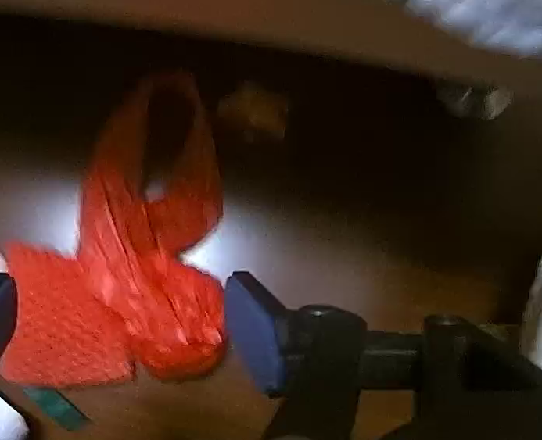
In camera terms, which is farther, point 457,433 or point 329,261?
point 329,261

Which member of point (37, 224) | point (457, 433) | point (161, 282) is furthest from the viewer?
point (37, 224)

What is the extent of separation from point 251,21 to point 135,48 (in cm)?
20.4

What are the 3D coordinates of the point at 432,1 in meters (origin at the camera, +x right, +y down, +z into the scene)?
(0.051, -0.062, 0.161)

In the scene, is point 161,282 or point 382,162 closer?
point 161,282

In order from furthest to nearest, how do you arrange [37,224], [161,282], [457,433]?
[37,224] → [161,282] → [457,433]

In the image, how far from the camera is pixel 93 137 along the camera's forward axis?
15.47 inches

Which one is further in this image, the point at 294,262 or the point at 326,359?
the point at 294,262

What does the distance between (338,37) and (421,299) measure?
238mm

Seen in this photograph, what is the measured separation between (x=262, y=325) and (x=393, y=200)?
322 mm

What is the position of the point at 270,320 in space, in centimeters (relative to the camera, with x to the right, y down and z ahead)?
(0.0, 1.8, 10.2)

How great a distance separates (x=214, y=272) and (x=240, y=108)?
113mm

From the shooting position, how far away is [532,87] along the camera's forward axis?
8.39 inches

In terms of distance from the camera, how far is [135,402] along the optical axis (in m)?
0.378

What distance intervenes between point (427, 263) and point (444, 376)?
34.1cm

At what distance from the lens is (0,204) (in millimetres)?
382

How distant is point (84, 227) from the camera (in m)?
0.337

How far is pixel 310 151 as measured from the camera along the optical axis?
40.9 centimetres

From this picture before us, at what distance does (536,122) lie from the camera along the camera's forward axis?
1.413ft

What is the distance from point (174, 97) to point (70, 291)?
14.9 cm

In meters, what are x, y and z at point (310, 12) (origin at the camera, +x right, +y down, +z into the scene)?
(0.017, -0.076, 0.209)

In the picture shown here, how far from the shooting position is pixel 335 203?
40.7cm

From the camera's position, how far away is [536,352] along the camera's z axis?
0.241 m
